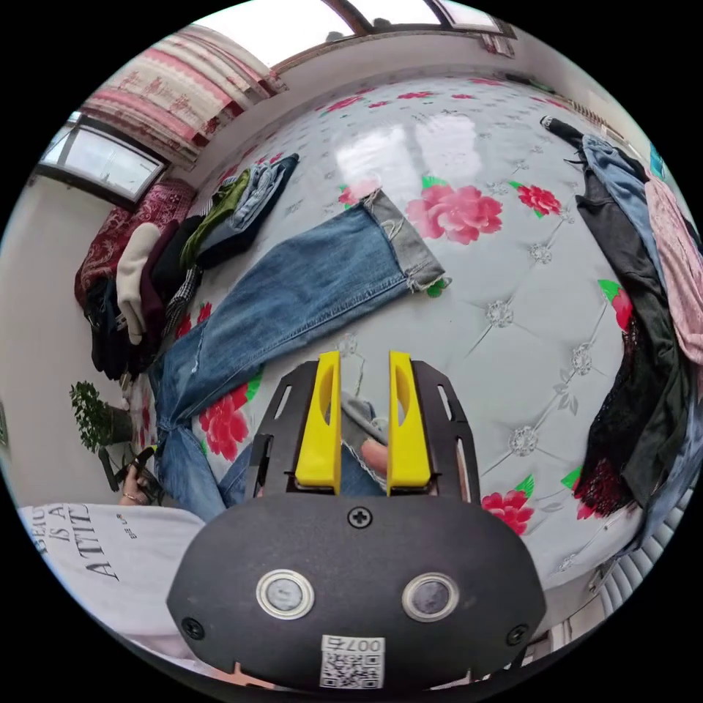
Query: Is the camera closer to the surface at (467, 214) than to the surface at (415, 462)?
Result: No.
Query: Estimate how far the surface at (278, 508) lies from the surface at (443, 275) in the physical scene.
Result: About 264 mm, straight-line.
Query: Give me the depth of the surface at (278, 508).
Result: I'd estimate 45 mm.
Query: Along the viewing direction, how far away is the surface at (216, 352)?
Result: It's 339 mm away.
Query: Report the depth difference of the surface at (443, 275) with respect to the surface at (529, 395).
Result: About 59 mm.
Query: camera to the surface at (524, 410) distance pls
Result: About 166 mm.
